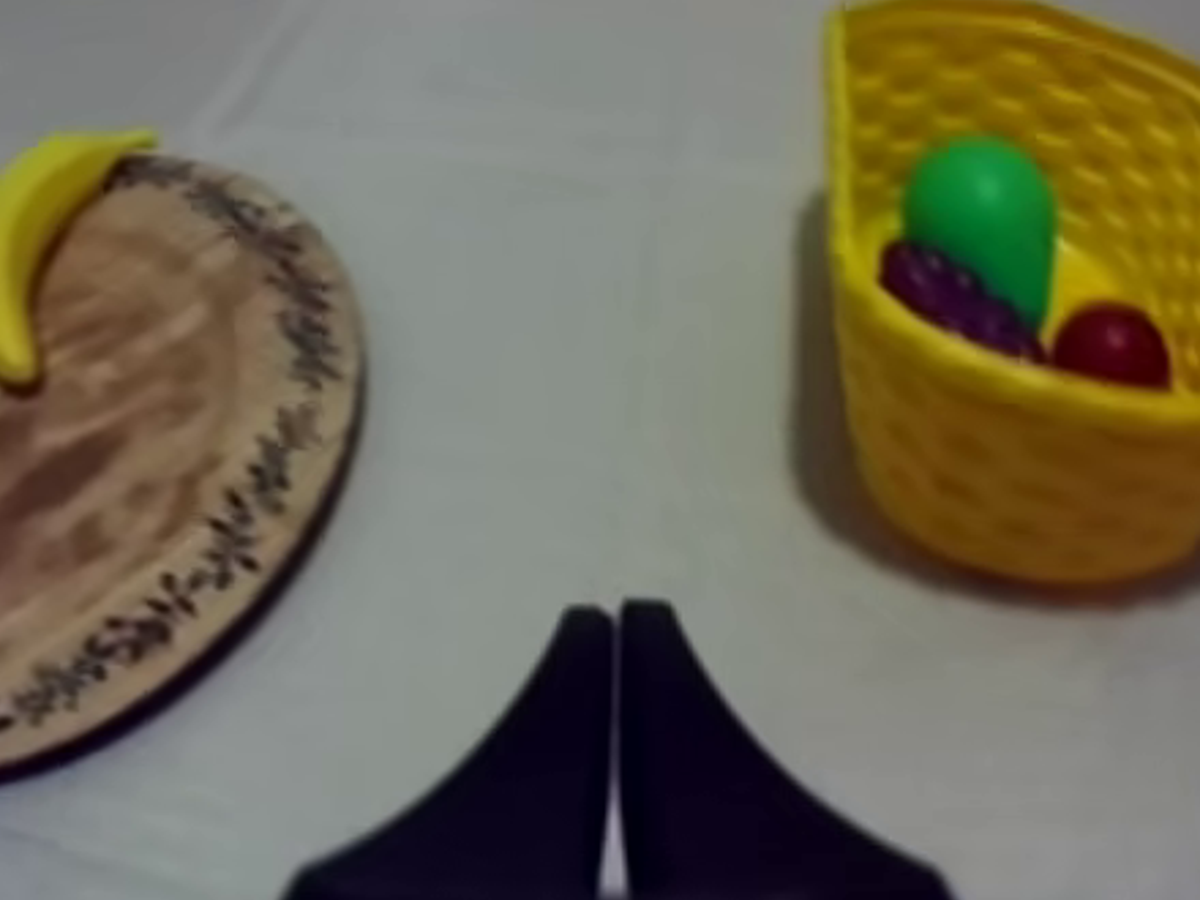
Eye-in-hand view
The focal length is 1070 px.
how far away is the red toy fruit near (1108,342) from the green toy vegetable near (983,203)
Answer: around 7.2 centimetres
